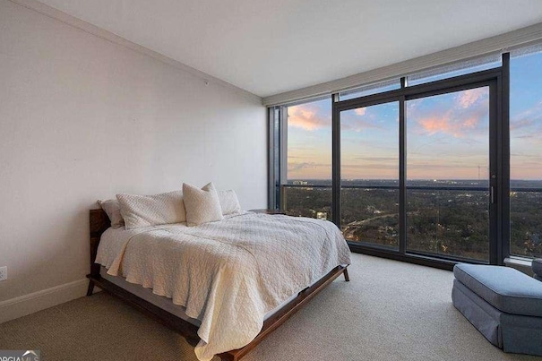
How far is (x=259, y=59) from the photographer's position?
322 cm

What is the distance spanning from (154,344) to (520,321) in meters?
2.45

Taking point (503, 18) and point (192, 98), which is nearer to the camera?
point (503, 18)

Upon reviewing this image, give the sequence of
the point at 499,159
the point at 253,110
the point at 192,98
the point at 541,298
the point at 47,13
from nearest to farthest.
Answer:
the point at 541,298
the point at 47,13
the point at 499,159
the point at 192,98
the point at 253,110

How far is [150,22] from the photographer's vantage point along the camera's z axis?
8.01 ft

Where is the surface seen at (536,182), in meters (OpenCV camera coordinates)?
(2.78, 0.02, 2.66)

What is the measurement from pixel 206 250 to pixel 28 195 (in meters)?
1.73

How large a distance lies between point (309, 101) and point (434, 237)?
2856mm

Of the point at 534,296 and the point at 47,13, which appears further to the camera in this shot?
the point at 47,13

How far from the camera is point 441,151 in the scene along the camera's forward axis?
3.28m

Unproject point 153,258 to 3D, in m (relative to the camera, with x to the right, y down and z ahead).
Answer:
(-0.86, 0.57, 1.84)

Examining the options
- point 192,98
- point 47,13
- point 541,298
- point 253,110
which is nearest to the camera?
point 541,298

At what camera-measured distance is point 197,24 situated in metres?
2.47

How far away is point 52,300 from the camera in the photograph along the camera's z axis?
2.25 metres

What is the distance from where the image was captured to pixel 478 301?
1938 millimetres

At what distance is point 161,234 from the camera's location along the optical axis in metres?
2.07

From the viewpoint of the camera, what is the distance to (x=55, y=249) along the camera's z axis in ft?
7.52

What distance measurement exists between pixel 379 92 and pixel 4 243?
4404 mm

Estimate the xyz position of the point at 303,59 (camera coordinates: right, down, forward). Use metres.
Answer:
(0.41, -1.56, 3.23)

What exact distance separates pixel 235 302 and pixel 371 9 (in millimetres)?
2635

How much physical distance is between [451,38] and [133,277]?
3886 millimetres

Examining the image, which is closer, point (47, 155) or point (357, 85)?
point (47, 155)

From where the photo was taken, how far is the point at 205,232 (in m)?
2.17
